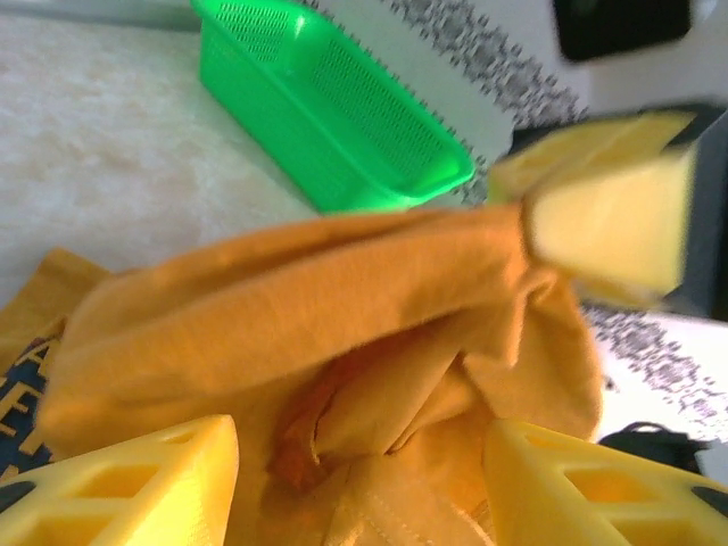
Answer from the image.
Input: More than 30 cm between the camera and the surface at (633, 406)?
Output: Yes.
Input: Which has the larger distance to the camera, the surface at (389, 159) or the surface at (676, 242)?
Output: The surface at (389, 159).
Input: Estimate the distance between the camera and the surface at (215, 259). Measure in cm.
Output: About 10.7 cm.
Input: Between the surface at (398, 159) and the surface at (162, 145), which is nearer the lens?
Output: The surface at (162, 145).
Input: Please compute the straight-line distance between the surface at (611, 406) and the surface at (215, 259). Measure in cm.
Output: About 66.5 cm.
